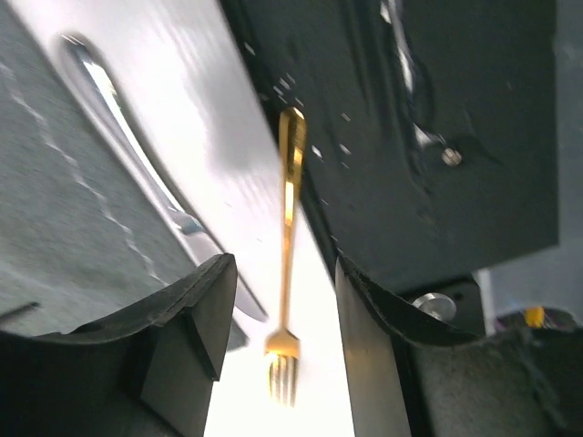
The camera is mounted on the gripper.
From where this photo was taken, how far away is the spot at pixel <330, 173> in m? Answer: 0.194 metres
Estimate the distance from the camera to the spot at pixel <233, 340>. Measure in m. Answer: 0.249 metres
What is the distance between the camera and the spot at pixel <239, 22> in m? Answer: 0.156 metres
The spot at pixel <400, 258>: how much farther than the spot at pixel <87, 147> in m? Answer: 0.045 metres
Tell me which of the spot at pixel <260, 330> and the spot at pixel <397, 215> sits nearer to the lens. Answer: the spot at pixel <397, 215>
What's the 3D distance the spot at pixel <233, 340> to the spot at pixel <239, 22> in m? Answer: 0.196 metres
